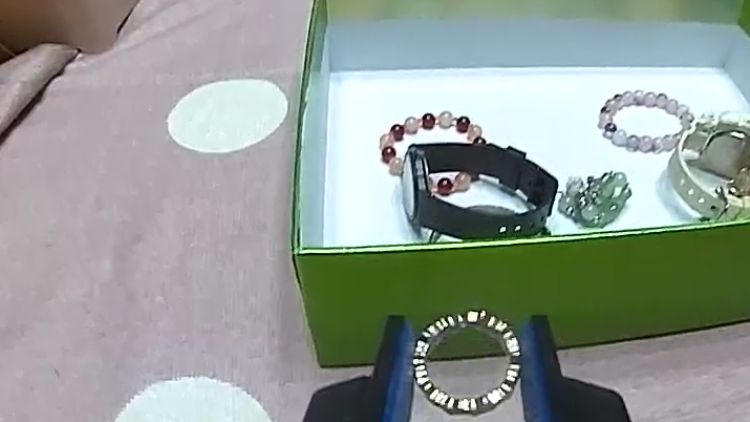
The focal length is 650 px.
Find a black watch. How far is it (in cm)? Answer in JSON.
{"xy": [513, 170], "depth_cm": 31.4}
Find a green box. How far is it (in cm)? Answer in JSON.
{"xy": [664, 279], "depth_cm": 23.3}
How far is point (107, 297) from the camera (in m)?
0.259
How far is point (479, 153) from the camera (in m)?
0.316
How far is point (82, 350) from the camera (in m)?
0.238
